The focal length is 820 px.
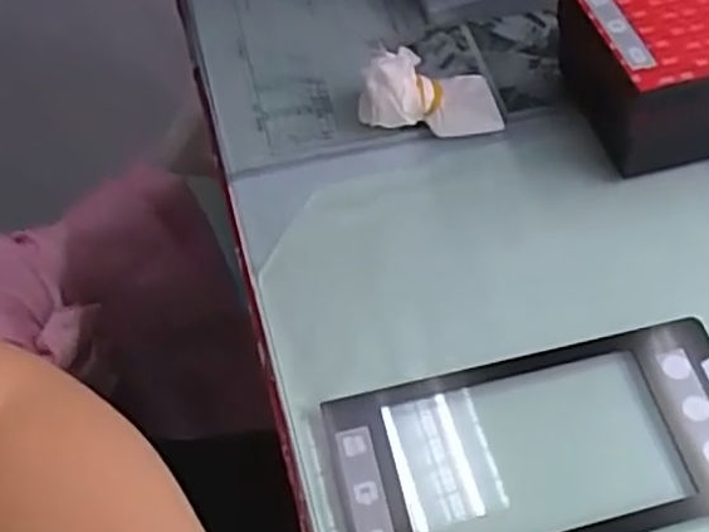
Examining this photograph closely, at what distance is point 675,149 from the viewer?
1.497ft

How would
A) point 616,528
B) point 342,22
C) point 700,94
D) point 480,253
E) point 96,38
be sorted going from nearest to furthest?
point 616,528 → point 700,94 → point 480,253 → point 342,22 → point 96,38

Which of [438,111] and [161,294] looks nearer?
[438,111]

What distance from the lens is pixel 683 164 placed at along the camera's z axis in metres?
0.477

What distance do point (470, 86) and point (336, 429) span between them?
24.1 centimetres

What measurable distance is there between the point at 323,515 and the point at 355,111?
0.800 ft

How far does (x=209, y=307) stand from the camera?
0.770 m

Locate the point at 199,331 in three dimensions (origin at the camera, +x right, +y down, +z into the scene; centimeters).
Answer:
(-13.8, 6.0, 77.4)

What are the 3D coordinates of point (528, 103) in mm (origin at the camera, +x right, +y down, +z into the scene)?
(112, -103, 523)

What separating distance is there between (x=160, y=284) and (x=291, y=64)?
0.954 feet

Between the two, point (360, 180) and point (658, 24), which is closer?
point (658, 24)

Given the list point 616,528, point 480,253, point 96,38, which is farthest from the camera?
point 96,38

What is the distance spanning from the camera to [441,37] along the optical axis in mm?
557

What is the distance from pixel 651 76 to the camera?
414 mm

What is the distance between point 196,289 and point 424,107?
0.347 m

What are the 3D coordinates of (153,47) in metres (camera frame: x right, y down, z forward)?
(-0.226, -0.251, 1.022)

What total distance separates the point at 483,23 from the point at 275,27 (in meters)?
0.139

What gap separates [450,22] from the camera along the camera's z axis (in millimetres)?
557

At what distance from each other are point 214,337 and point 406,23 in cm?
35.0

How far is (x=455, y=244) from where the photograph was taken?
18.70 inches

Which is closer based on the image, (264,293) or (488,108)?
(264,293)

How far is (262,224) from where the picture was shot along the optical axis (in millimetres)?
470

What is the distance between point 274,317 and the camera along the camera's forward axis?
444 mm
